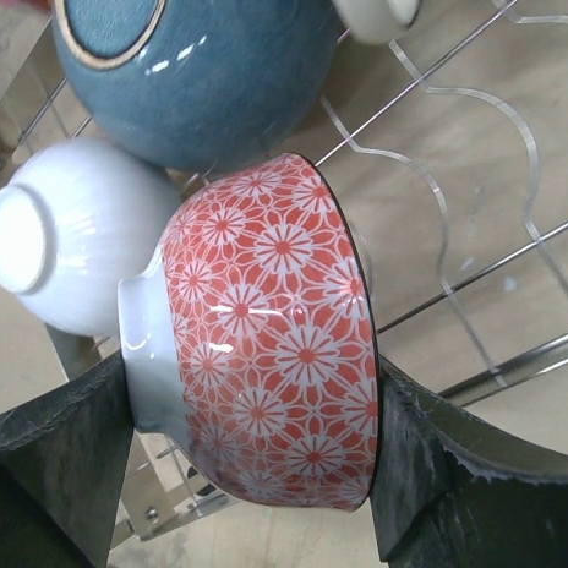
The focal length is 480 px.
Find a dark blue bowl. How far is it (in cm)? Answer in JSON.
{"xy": [200, 72], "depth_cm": 18.3}
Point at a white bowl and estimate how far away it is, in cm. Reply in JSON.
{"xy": [74, 225], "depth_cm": 23.0}
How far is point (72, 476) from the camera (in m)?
0.090
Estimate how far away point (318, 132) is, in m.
0.270
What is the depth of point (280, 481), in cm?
11.6
